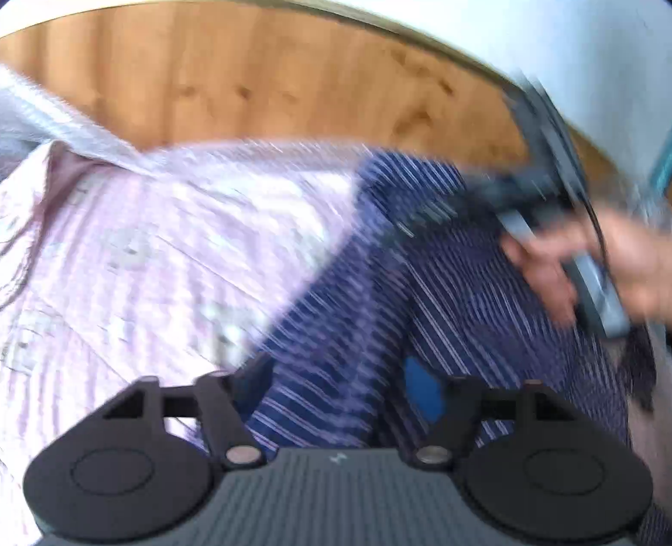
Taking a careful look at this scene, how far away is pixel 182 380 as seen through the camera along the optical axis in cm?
17.5

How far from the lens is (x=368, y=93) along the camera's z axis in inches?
13.28

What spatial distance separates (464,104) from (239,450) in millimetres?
453

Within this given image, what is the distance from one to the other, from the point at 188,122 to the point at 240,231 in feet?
0.512

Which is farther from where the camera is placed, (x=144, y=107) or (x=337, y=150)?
(x=337, y=150)

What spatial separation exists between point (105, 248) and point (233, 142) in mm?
188

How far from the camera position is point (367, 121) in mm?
366

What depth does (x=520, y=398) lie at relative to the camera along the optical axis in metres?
0.077

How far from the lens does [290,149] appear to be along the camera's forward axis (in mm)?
354

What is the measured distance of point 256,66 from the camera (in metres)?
0.280

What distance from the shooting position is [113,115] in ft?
0.836

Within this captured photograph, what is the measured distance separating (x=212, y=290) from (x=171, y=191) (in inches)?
5.32

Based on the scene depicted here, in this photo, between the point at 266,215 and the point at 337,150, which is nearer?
the point at 266,215

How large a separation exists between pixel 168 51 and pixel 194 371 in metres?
0.305

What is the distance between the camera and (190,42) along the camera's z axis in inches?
9.25

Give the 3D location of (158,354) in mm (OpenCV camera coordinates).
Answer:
(-117, 52, 181)

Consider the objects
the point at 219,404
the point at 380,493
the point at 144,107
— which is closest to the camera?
the point at 380,493

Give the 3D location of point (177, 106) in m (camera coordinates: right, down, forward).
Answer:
(-0.172, -0.184, 0.282)

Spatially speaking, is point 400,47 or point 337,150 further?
point 337,150

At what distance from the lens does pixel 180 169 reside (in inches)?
11.97

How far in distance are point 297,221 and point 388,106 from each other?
19.5cm

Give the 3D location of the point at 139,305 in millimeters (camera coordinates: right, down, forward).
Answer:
(-142, 22, 198)

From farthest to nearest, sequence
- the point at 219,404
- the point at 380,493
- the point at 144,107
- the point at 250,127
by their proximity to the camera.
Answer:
the point at 250,127, the point at 144,107, the point at 219,404, the point at 380,493
